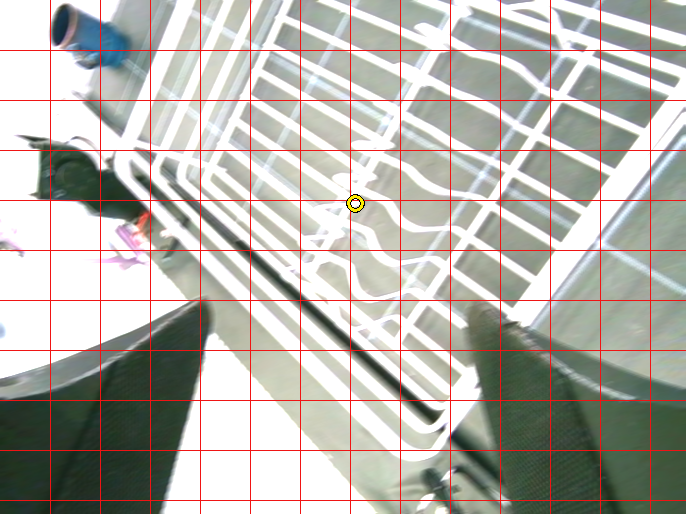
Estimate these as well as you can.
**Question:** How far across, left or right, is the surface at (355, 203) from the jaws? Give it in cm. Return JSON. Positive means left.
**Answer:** {"left_cm": -1.2}

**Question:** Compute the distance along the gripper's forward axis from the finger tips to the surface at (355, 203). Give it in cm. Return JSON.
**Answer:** {"value_cm": 21.8}

